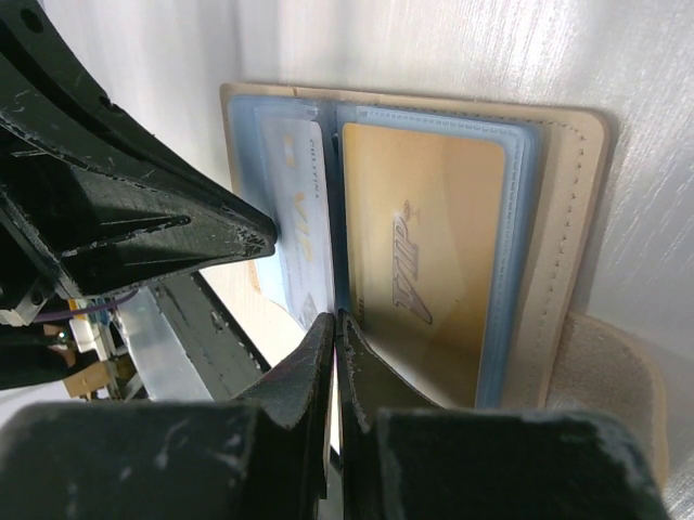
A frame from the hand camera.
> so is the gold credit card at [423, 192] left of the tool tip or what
no
